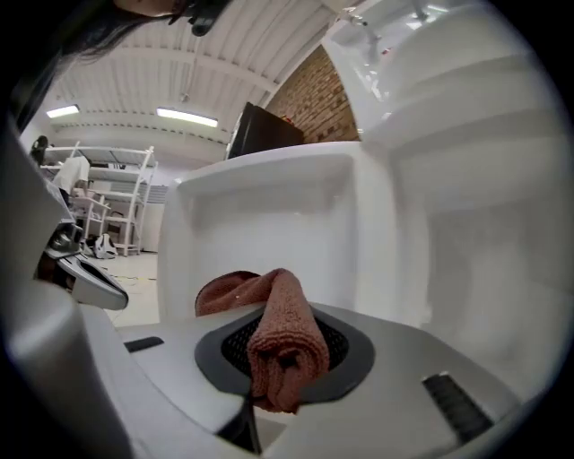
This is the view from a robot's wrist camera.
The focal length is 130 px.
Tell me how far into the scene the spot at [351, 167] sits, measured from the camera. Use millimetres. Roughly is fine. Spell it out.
one hundred eleven millimetres
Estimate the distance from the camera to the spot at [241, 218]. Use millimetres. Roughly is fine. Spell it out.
one hundred sixty-six millimetres
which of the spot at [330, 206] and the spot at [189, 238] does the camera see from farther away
the spot at [189, 238]
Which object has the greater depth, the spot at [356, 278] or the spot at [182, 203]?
the spot at [182, 203]
